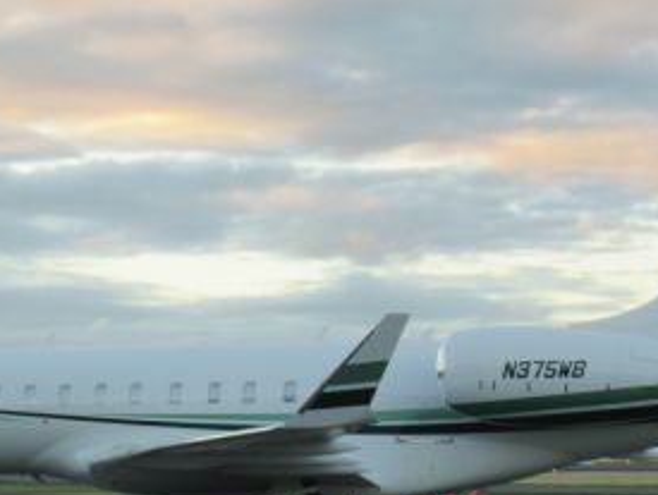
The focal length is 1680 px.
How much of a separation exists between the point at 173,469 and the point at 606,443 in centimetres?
647

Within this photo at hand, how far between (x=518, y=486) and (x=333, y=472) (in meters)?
38.8

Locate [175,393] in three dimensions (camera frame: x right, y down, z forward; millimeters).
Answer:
(-2508, 2397, 27619)

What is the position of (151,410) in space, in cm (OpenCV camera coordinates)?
(-290, 267, 2764)

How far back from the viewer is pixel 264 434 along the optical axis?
76.5 ft

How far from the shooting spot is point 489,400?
25.3 meters

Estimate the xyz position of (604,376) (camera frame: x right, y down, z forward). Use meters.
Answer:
(4.02, 1.89, 24.38)

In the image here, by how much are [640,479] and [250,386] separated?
158 feet

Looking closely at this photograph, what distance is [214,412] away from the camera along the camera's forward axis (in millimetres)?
27342

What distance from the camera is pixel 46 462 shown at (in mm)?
28321

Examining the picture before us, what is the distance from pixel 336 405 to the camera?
23713 mm

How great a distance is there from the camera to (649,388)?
24.1 metres

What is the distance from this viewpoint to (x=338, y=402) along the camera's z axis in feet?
77.8

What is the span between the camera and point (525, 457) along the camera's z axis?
83.6ft

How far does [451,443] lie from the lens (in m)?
25.7

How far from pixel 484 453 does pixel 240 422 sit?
409 cm
